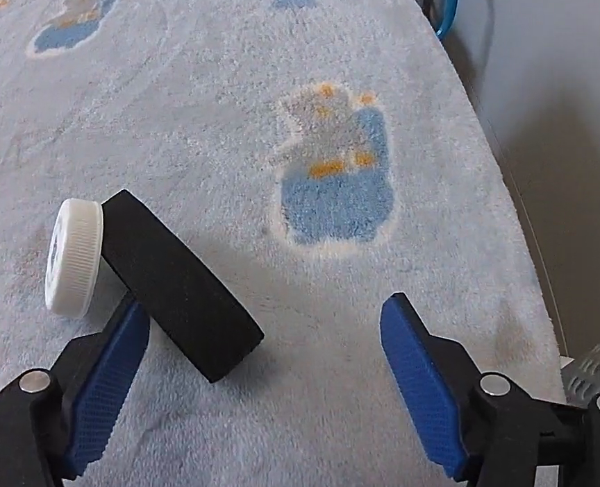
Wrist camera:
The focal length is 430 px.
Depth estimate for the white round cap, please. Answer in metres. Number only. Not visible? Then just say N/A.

0.111

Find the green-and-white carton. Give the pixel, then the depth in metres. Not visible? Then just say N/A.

N/A

